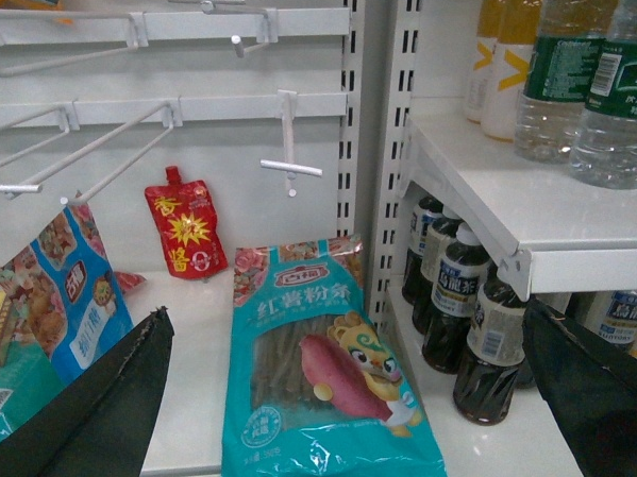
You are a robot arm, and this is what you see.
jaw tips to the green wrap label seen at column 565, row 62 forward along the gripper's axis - 32.3 cm
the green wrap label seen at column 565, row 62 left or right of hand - Right
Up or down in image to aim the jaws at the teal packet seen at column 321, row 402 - Down
